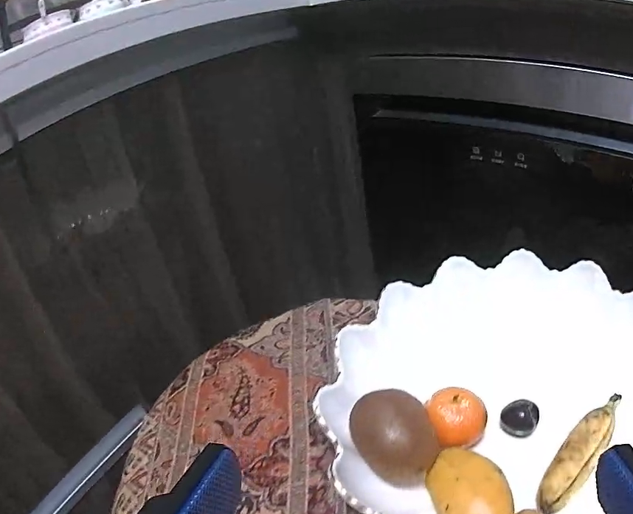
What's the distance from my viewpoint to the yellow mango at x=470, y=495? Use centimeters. 22.6 cm
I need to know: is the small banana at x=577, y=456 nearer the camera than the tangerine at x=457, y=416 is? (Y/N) Y
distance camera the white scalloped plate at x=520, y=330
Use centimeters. 35.4 cm
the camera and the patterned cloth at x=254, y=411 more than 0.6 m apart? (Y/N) N
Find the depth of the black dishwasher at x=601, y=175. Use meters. 0.406 m
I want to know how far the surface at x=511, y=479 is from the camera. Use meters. 0.260 m
